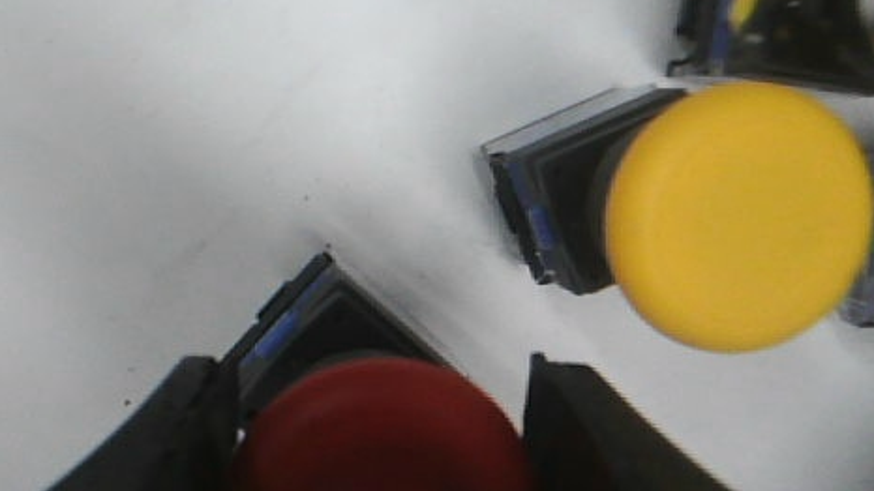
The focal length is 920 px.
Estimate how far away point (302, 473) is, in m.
0.110
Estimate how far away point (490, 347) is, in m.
0.204
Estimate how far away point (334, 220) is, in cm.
19.6
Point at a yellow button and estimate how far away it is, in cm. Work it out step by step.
Position in the image: (739, 220)
Opposite edges: (606, 217), (873, 217)
Apparent size = 873 − 606 = 267 px
True size ≈ 3.7 cm
Depth = focal length × true size ÷ apparent size = 920 × 3.7 ÷ 267 = 12.7 cm
